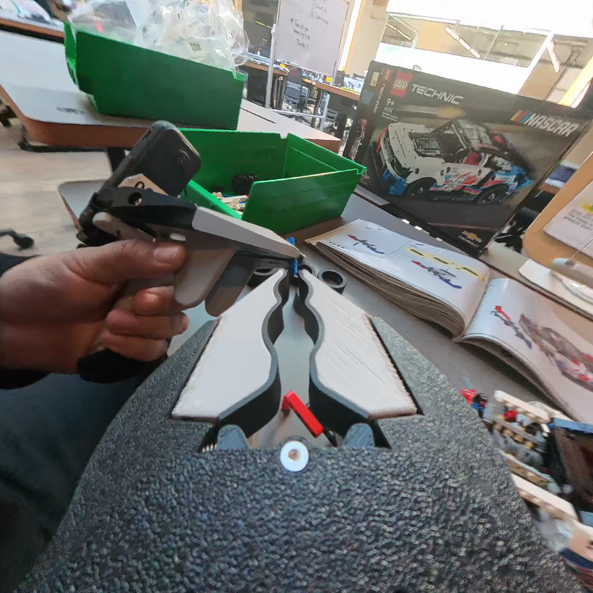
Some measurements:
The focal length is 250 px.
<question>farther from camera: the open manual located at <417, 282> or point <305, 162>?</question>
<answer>point <305, 162></answer>
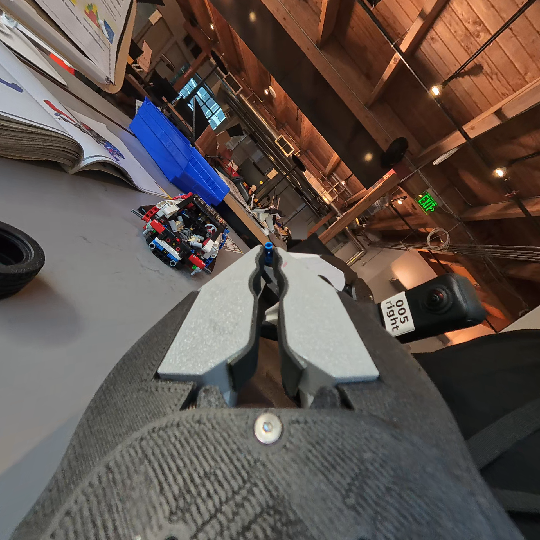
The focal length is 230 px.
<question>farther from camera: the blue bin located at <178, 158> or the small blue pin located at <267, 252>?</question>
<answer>the blue bin</answer>
